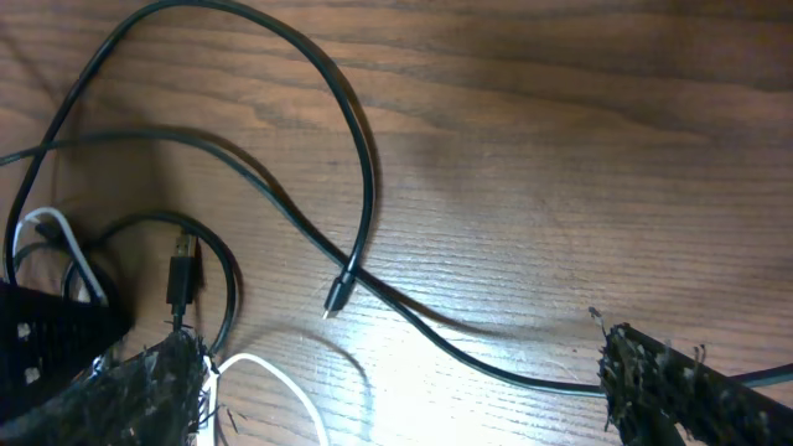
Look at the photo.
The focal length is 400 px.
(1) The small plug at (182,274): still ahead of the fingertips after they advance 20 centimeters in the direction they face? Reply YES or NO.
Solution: NO
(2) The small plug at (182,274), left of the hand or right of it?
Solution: Left.
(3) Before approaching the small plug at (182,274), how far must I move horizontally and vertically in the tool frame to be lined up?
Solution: Left by 11.9 centimeters and down by 5.0 centimeters.
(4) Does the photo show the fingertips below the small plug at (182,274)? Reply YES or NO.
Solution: YES.
